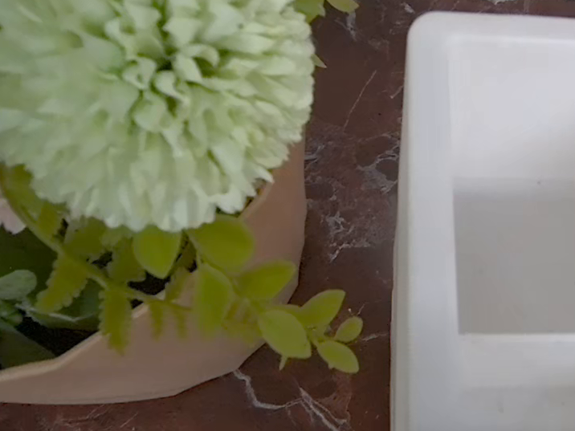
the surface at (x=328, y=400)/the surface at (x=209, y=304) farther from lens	The surface at (x=328, y=400)
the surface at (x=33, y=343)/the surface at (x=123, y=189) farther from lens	The surface at (x=33, y=343)
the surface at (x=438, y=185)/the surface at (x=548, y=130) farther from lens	The surface at (x=548, y=130)
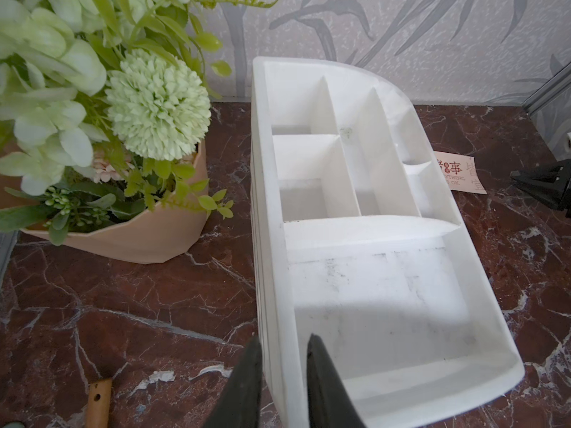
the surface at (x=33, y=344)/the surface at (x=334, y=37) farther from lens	The surface at (x=334, y=37)
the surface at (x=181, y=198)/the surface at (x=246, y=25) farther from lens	The surface at (x=246, y=25)
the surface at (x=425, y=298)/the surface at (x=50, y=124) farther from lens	The surface at (x=425, y=298)
